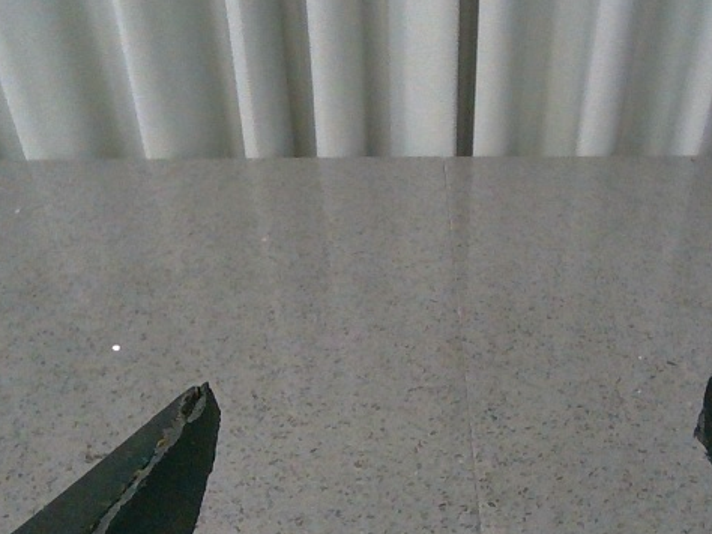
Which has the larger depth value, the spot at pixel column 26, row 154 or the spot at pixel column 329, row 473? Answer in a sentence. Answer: My answer is the spot at pixel column 26, row 154.
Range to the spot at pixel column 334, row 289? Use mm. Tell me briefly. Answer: Approximately 437 millimeters.
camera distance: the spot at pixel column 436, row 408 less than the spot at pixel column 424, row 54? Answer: Yes.
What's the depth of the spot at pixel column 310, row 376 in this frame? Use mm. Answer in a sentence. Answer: It's about 356 millimeters away.
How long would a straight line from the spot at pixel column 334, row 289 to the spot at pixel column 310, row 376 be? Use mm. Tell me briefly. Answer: Approximately 95 millimeters.
